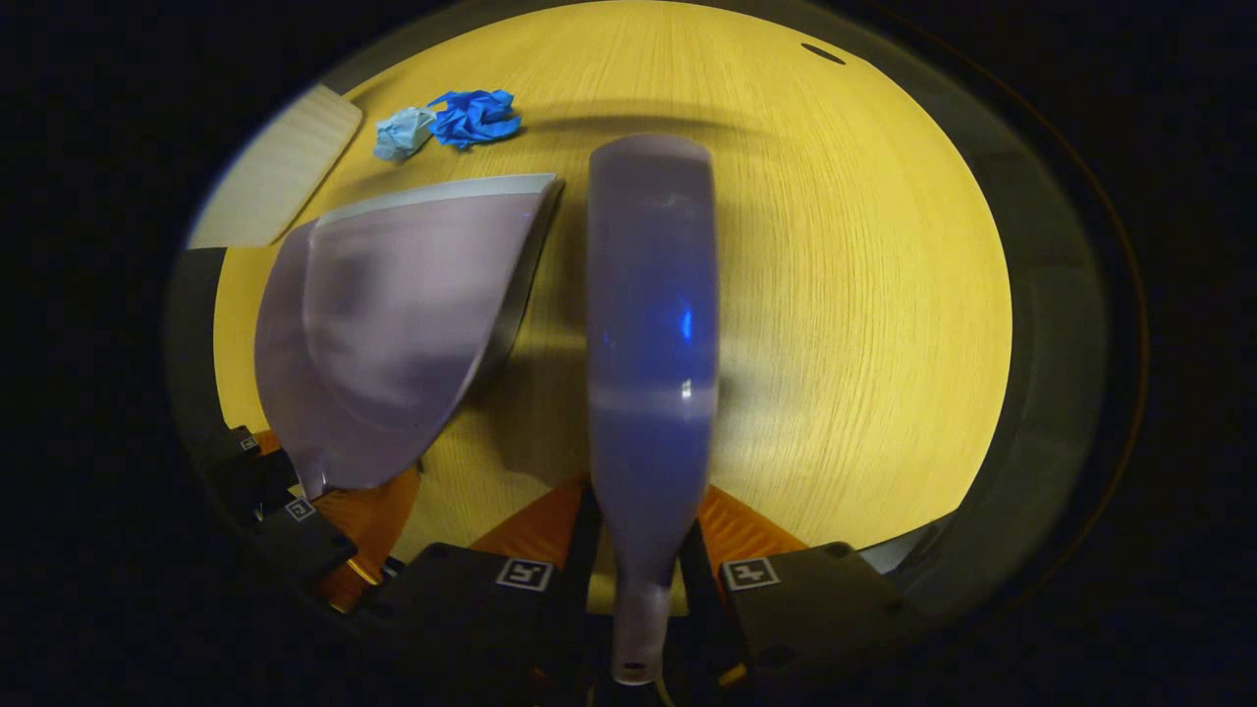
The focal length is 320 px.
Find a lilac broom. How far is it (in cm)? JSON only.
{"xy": [648, 324], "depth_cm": 7.8}
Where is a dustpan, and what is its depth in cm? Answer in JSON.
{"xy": [393, 314], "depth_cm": 12.3}
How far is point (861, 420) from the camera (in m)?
0.128
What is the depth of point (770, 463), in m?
0.131
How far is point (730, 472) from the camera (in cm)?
13.2
